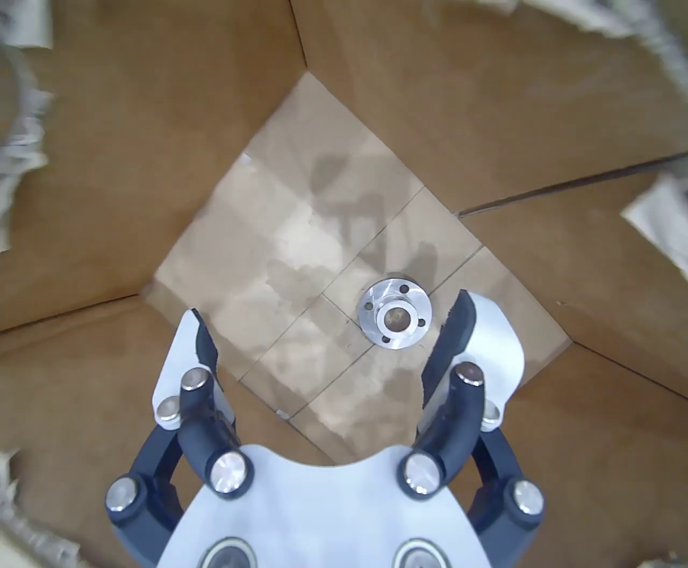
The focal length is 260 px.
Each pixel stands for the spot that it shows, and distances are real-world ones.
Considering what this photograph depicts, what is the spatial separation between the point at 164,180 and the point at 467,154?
0.526 feet

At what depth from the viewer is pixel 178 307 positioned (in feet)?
0.72

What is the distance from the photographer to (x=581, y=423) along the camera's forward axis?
6.38 inches

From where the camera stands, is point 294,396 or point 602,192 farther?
point 294,396

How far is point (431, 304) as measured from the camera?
8.15 inches

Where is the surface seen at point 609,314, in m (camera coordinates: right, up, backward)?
(0.149, -0.016, -0.134)

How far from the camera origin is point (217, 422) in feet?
0.24

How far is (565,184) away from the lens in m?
0.09

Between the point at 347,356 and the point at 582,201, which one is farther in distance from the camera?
the point at 347,356

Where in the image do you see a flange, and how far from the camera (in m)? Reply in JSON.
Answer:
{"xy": [394, 319], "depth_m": 0.206}

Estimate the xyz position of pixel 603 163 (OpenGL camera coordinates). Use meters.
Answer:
(0.080, 0.036, -0.071)

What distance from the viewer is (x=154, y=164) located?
126mm

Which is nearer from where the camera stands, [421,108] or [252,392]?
[421,108]

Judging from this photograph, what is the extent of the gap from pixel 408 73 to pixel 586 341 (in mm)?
220

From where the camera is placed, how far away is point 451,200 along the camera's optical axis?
0.18 meters

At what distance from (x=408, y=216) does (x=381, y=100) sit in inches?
3.18

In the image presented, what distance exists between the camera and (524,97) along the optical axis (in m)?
0.07

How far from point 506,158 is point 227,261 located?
19.5cm

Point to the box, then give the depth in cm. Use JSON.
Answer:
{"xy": [134, 177], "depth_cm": 12.1}
